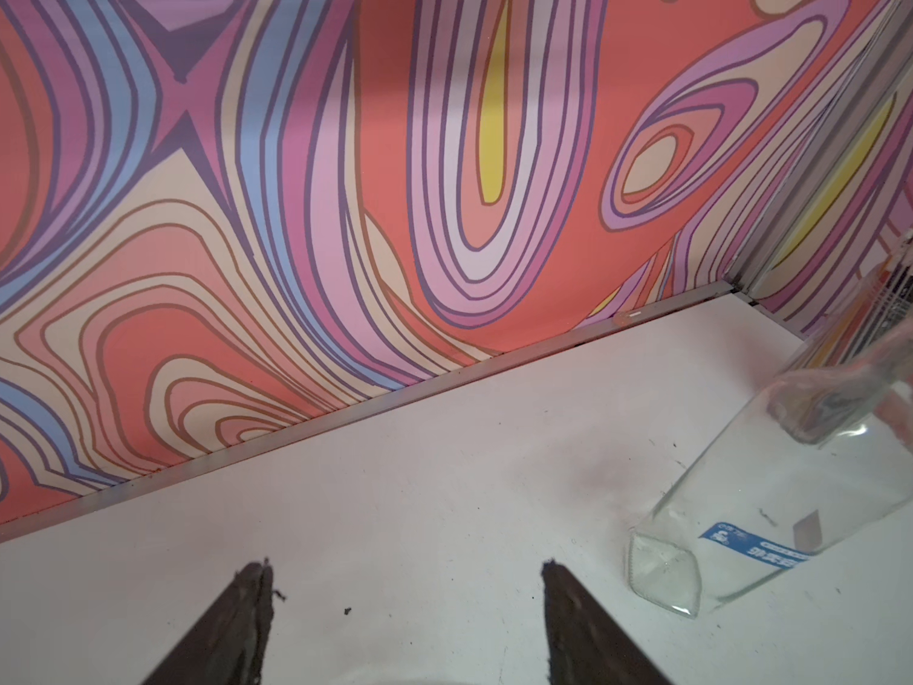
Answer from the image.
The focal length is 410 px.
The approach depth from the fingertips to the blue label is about 9.3 centimetres.
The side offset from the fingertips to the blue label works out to 20.0 centimetres right.
